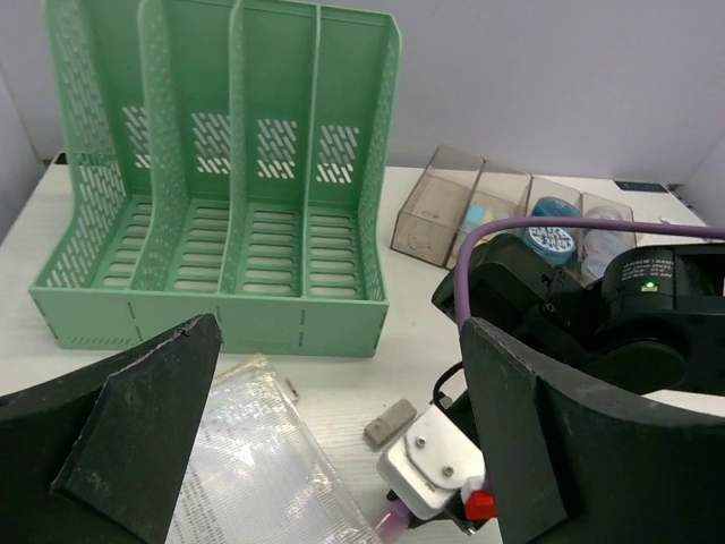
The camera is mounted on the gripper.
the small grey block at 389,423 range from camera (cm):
42.8
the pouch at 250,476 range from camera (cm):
38.3
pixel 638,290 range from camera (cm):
24.3
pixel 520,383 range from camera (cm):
9.7
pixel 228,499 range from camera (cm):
36.8
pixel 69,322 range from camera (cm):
41.9
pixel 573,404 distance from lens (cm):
7.5
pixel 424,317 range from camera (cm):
54.3
